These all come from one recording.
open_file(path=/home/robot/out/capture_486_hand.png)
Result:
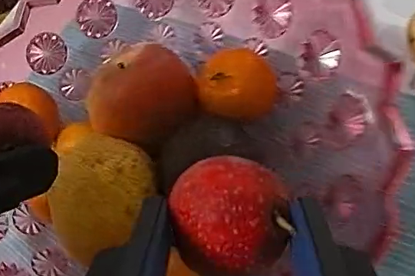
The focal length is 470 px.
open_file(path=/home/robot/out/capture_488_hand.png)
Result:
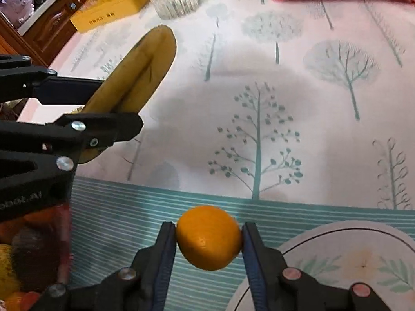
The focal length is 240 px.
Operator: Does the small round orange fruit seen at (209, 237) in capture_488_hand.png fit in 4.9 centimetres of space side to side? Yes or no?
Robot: Yes.
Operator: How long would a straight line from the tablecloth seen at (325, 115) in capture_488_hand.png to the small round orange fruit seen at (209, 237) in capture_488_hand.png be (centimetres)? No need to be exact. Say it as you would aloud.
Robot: Seventeen centimetres.
